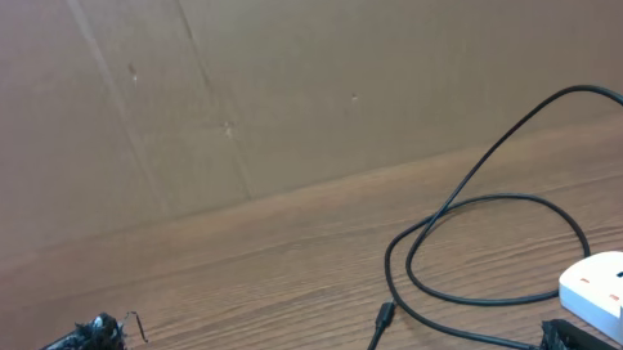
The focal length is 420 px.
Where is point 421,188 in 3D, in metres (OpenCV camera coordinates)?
(0.146, 0.018, 0.542)

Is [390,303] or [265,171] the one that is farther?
[265,171]

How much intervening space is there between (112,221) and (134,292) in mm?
229

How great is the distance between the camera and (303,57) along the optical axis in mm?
586

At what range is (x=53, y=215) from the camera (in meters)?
0.704

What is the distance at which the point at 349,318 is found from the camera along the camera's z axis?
363mm

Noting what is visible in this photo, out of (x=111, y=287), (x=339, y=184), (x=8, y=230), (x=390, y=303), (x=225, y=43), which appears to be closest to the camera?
(x=390, y=303)

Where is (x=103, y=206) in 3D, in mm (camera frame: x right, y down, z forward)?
(-334, 52, 692)

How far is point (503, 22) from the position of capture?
0.548m

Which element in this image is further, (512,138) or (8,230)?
(8,230)

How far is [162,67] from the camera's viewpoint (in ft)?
1.985

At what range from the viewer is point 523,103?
0.587m

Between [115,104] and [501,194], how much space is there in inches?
21.43

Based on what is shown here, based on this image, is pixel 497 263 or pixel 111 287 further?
pixel 111 287

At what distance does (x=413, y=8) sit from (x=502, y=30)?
12.5 centimetres

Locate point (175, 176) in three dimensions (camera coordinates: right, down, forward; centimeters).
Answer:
(-21.0, 0.4, 66.5)

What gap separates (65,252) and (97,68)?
30.4 cm

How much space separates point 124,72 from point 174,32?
3.76 inches

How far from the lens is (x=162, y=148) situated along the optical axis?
64.9 cm

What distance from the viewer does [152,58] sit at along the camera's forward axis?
0.602 m

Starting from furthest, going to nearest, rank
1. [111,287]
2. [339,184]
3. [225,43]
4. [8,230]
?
1. [8,230]
2. [339,184]
3. [225,43]
4. [111,287]

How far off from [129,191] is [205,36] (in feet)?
0.902

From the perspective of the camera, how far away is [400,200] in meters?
0.529
